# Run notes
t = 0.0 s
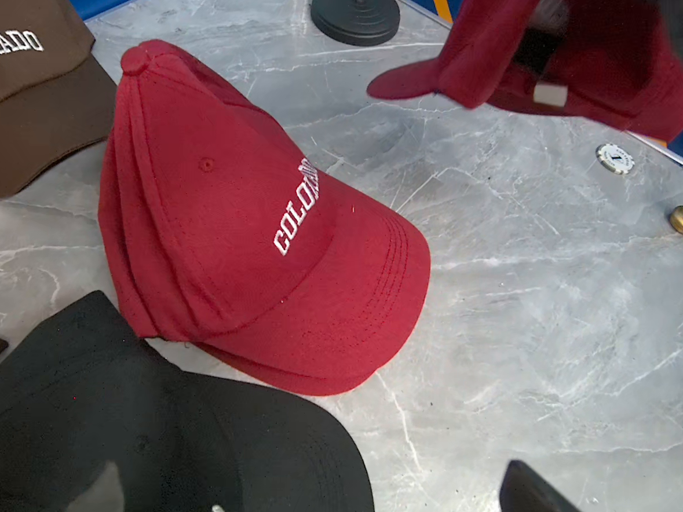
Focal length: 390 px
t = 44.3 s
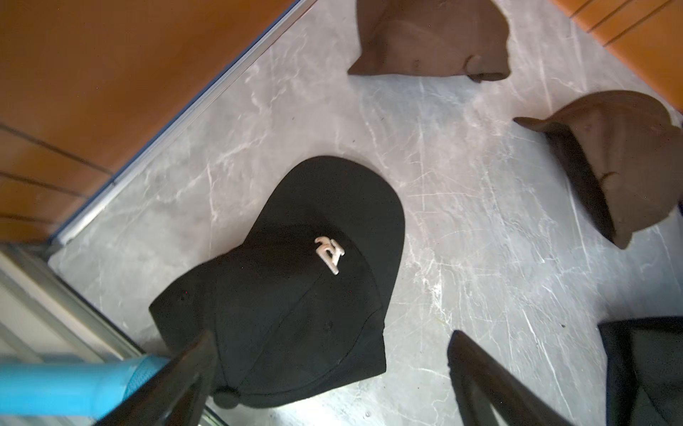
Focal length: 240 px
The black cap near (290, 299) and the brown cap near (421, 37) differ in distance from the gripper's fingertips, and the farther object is the brown cap.
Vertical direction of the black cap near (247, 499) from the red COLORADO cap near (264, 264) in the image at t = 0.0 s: down
